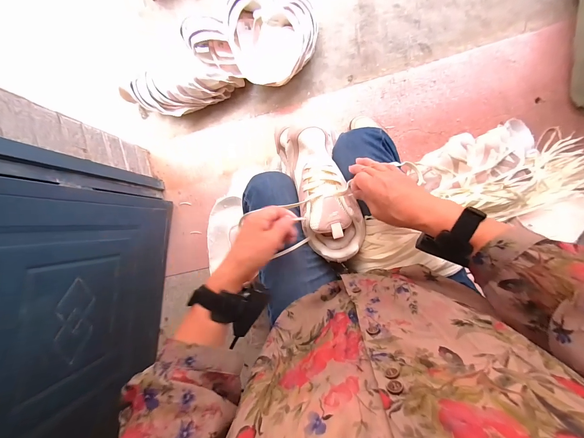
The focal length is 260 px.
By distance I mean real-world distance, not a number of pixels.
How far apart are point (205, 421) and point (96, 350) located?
603mm

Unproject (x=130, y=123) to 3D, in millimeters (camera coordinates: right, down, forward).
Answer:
(-644, -379, 1028)

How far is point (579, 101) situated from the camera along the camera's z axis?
77.6 cm

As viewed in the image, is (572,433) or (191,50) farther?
(191,50)

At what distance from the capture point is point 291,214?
0.374m

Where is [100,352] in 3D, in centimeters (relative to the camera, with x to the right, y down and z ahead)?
(-51.0, 35.7, 68.9)

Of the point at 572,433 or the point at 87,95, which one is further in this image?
the point at 87,95

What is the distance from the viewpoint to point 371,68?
0.907m

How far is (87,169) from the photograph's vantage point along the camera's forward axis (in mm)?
694

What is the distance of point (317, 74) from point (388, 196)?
2.583 ft

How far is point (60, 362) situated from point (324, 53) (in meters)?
1.190

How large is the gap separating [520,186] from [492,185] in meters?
0.107

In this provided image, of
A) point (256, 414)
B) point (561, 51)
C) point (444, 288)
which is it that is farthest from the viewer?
point (561, 51)

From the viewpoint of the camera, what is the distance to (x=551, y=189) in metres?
0.794

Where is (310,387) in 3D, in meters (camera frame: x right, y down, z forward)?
(0.016, 0.144, 0.221)

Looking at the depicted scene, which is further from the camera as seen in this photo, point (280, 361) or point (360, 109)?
point (360, 109)

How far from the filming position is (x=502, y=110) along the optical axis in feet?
2.726

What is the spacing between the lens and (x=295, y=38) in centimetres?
78.0

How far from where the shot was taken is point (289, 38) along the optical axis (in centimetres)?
78.6

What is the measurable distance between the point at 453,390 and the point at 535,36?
1.157m

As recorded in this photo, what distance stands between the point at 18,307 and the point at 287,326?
54.2 centimetres

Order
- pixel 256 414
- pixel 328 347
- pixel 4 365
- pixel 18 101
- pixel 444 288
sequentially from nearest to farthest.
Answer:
1. pixel 256 414
2. pixel 328 347
3. pixel 444 288
4. pixel 4 365
5. pixel 18 101

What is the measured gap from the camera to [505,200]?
70.3cm
